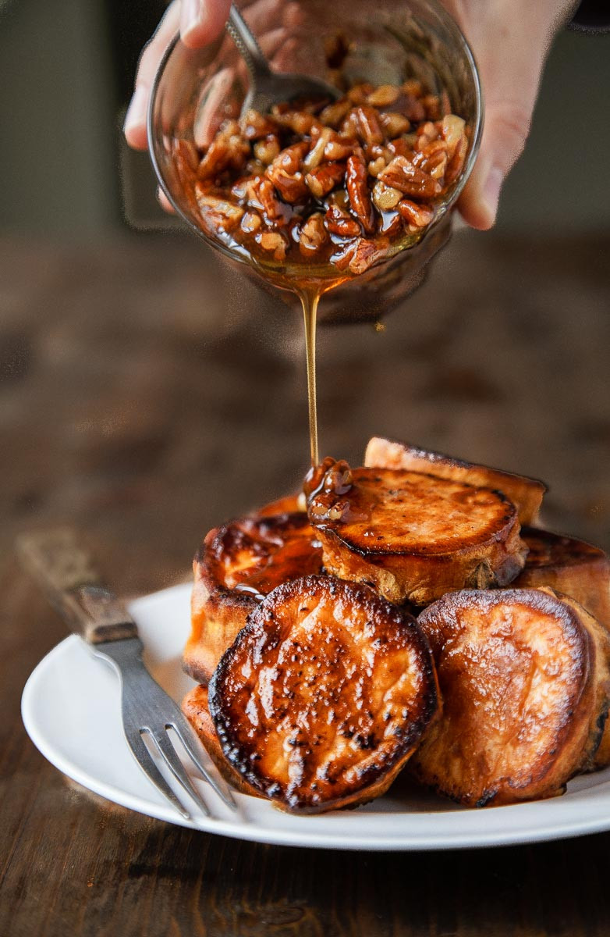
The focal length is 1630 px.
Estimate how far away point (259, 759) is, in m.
0.38
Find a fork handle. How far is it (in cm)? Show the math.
Location: (74, 586)
Endpoints: (29, 533), (118, 638)
Size in pixels = sqrt((118 - 29)^2 + (638 - 533)^2) = 138 px
True size: about 4.2 cm
Depth = focal length * true size / size in pixels = 1630 * 4.2 / 138 = 49.6 cm
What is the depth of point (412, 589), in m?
0.41
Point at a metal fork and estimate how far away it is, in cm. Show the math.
Location: (123, 657)
Endpoints: (42, 531), (207, 815)
Size in pixels = sqrt((207 - 42)^2 + (815 - 531)^2) = 328 px
True size: about 9.1 cm
Depth = focal length * true size / size in pixels = 1630 * 9.1 / 328 = 45.2 cm
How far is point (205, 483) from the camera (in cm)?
63.6
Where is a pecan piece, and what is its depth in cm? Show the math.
Location: (359, 192)
Endpoints: (352, 154), (369, 233)
Size in pixels = sqrt((369 - 352)^2 + (233 - 154)^2) = 81 px
True size: about 2.1 cm
Depth = focal length * true size / size in pixels = 1630 * 2.1 / 81 = 42.3 cm
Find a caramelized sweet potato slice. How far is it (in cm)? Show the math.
Location: (324, 694)
Endpoints: (275, 801), (370, 589)
Size in pixels = sqrt((370 - 275)^2 + (801 - 589)^2) = 232 px
True size: about 5.4 cm
Depth = focal length * true size / size in pixels = 1630 * 5.4 / 232 = 37.9 cm
